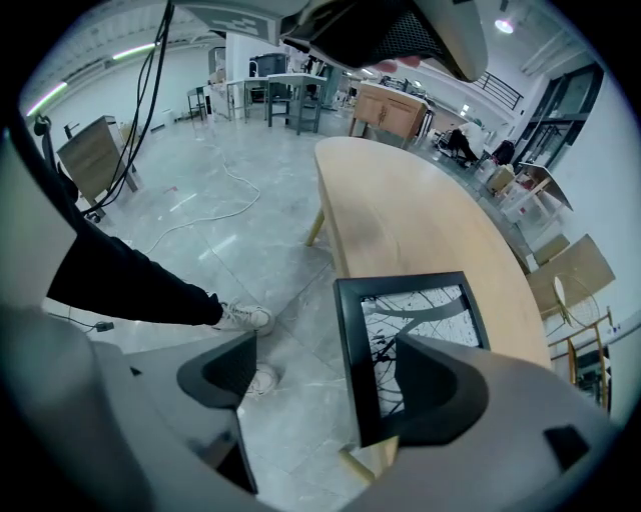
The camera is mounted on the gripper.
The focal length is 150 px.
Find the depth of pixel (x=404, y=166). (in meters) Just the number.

0.329

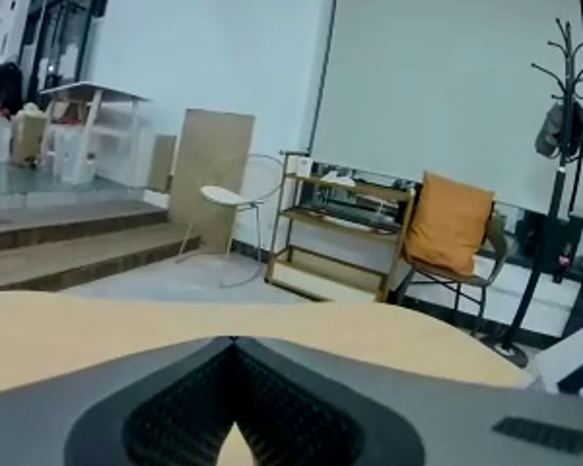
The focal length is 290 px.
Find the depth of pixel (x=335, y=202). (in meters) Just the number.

2.213

